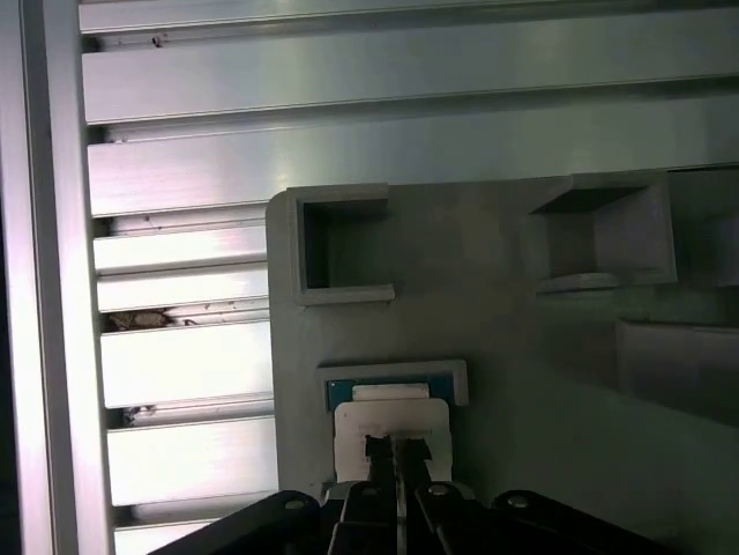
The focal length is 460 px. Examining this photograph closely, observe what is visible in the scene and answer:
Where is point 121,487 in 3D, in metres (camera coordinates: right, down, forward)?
(-0.102, 0.084, 0.186)

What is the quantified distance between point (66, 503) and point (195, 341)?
84 mm

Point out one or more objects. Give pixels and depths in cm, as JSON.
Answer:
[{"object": "cpu", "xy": [392, 414], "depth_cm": 16.9}]

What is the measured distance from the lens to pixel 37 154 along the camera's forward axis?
19.1 cm

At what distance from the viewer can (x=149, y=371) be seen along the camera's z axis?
7.41 inches

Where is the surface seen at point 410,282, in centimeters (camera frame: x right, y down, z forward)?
(1.7, 0.0, 18.6)

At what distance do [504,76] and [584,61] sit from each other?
1.44 inches

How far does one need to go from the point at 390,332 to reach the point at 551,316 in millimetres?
66

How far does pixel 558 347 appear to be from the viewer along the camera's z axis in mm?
187

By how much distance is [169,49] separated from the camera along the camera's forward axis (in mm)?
193

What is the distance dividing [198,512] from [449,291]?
138 millimetres

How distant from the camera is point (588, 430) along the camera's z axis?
18.6 cm

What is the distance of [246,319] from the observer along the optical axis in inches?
7.50

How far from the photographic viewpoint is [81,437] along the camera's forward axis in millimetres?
187

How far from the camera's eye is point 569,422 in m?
0.186
